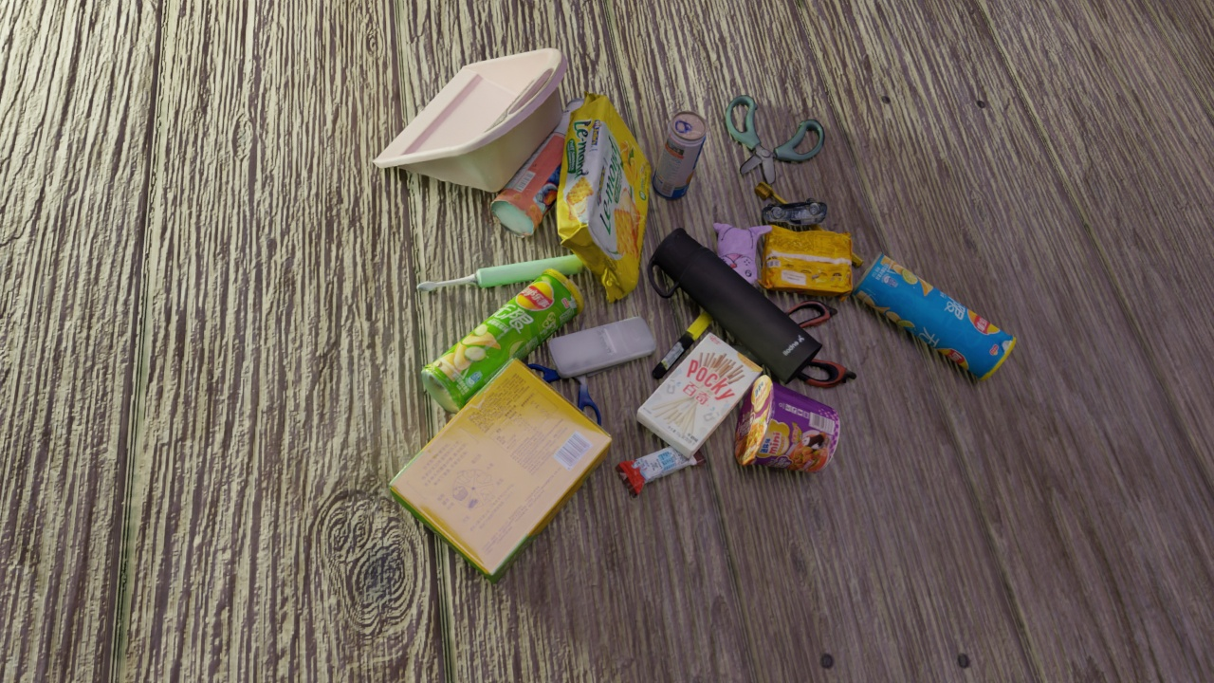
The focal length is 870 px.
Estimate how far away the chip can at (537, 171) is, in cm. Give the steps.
Opposite edges: (583, 99), (492, 214)
Physical span parallel to the image plane: about 20.3 cm
Apparent span = sqrt((583 - 492)^2 + (214 - 99)^2) = 147 px
Depth = focal length * physical span / apparent span = 870 * 20.3 / 147 = 120.1 cm
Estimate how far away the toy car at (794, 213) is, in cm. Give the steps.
Opposite edges: (761, 218), (827, 211)
Physical span parallel to the image plane: about 9.4 cm
Apparent span = sqrt((827 - 761)^2 + (218 - 211)^2) = 66 px
Depth = focal length * physical span / apparent span = 870 * 9.4 / 66 = 123.9 cm
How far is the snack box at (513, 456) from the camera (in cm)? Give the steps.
Opposite edges: (561, 395), (441, 536)
Physical span parallel to the image plane: about 21.3 cm
Apparent span = sqrt((561 - 441)^2 + (536 - 395)^2) = 185 px
Depth = focal length * physical span / apparent span = 870 * 21.3 / 185 = 100.2 cm
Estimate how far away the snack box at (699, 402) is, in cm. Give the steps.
Opposite edges: (735, 349), (660, 438)
Physical span parallel to the image plane: about 14.5 cm
Apparent span = sqrt((735 - 660)^2 + (438 - 349)^2) = 116 px
Depth = focal length * physical span / apparent span = 870 * 14.5 / 116 = 108.8 cm
